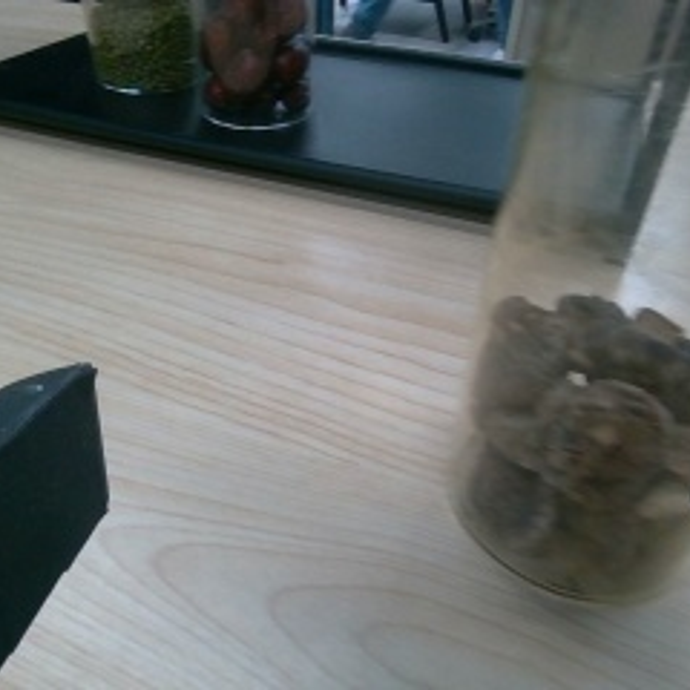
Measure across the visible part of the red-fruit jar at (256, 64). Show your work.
Physical size ≈ 5.3 cm
Endpoints: (205, 64), (309, 64)
Size in the image = 309 - 205 = 104 px
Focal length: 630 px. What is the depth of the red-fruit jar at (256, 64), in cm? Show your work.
Distance = focal length * physical size / size in the image = 630 * 5.3 / 104 = 32.1 cm
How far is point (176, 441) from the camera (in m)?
0.174
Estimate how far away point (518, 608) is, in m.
0.140
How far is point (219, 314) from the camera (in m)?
0.220
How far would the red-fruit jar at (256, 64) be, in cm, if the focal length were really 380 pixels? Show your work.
Distance = focal length * physical size / size in the image = 380 * 5.3 / 104 = 19.4 cm
